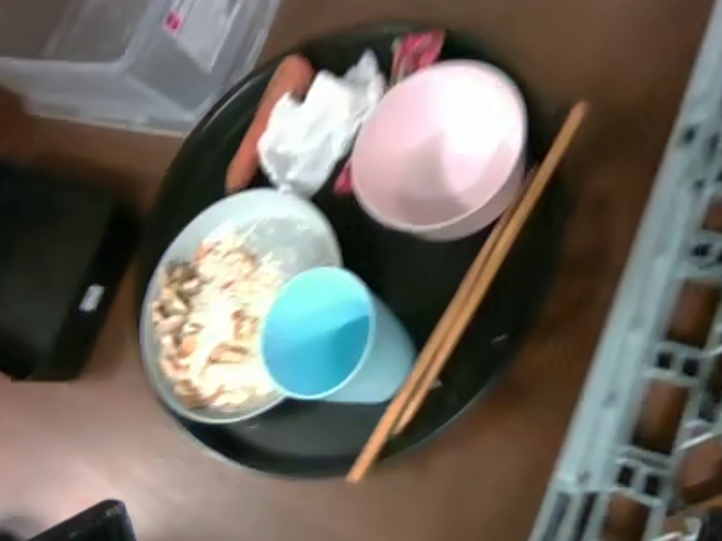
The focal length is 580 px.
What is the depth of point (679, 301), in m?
0.334
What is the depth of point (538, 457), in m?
0.353
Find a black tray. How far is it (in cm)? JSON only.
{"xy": [18, 260], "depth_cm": 61.8}
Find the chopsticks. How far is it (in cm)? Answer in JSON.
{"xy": [477, 285], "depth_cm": 38.3}
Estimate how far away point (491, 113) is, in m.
0.396
